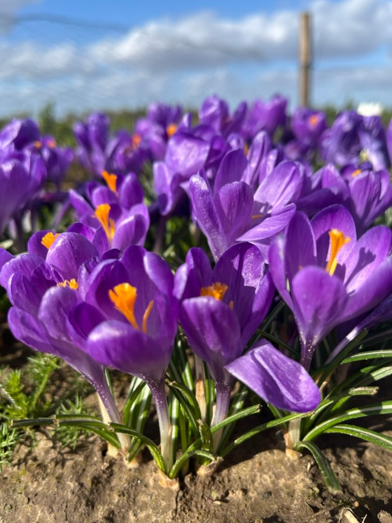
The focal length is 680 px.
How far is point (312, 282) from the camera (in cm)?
29.1
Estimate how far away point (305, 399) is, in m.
0.30
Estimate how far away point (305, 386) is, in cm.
30.0
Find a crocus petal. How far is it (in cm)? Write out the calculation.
Position in the image: (245, 286)
Edge pixels: (237, 244), (253, 333)
Span in the image = sqrt((253 - 237)^2 + (333 - 244)^2) = 90 px
Physical span: about 4.3 cm
Depth = focal length * physical span / span in the image = 680 * 4.3 / 90 = 32.5 cm
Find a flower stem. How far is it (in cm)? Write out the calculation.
Position in the image: (163, 420)
Edge pixels: (157, 381), (168, 473)
Span in the image = sqrt((168 - 157)^2 + (473 - 381)^2) = 93 px
Physical span: about 4.7 cm
Depth = focal length * physical span / span in the image = 680 * 4.7 / 93 = 34.4 cm
